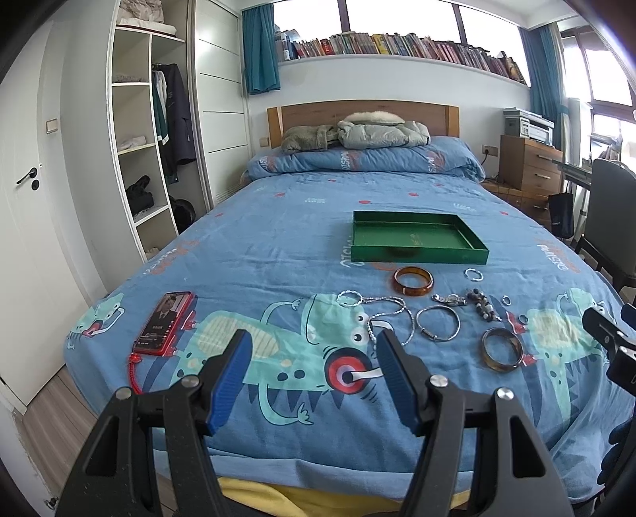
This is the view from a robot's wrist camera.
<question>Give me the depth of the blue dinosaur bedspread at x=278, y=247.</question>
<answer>I'd say 57.0 centimetres.</answer>
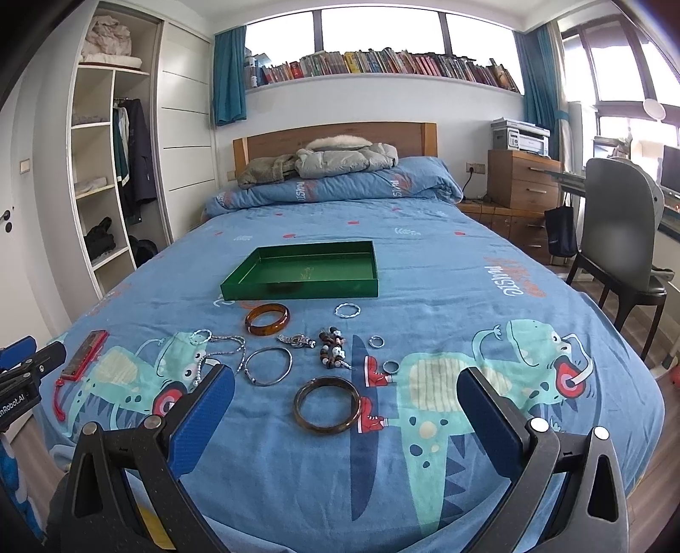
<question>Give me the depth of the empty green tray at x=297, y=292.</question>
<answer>I'd say 45.9 centimetres.</answer>
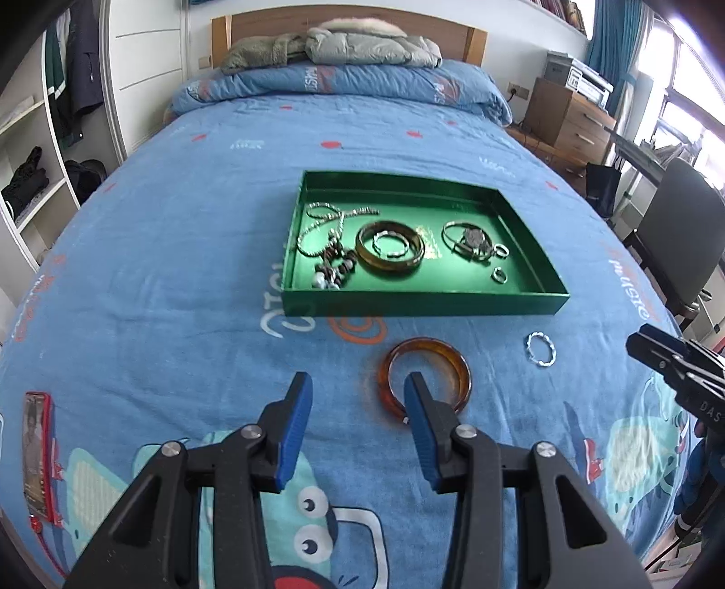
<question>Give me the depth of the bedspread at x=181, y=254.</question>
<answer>I'd say 27.7 centimetres.</answer>
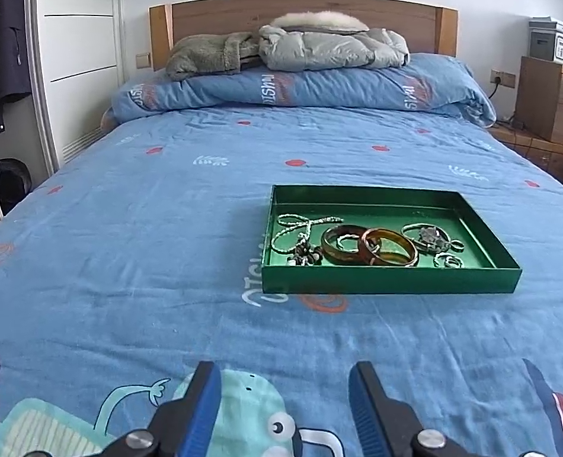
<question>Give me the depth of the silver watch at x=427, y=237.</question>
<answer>I'd say 44.8 centimetres.</answer>
